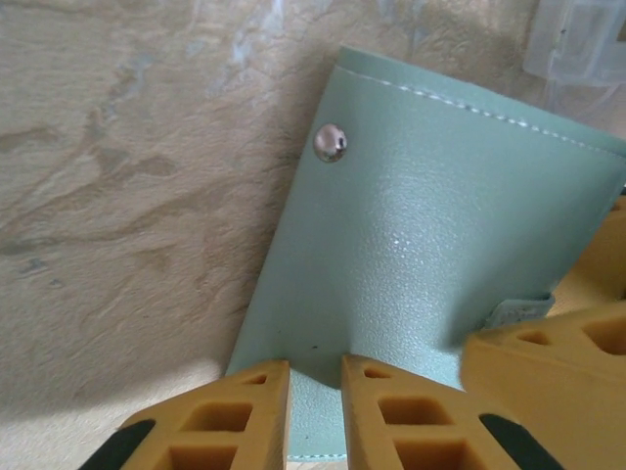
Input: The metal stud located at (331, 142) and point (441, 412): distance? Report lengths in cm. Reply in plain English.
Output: Estimated: 5.2 cm.
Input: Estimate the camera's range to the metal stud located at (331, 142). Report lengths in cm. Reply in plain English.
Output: 6.8 cm.
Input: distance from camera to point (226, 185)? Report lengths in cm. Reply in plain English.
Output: I'd estimate 7.5 cm.
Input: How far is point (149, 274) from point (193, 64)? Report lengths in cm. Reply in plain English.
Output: Just about 4.1 cm.
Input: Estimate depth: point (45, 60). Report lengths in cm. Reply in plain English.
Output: Somewhere near 5.2 cm.
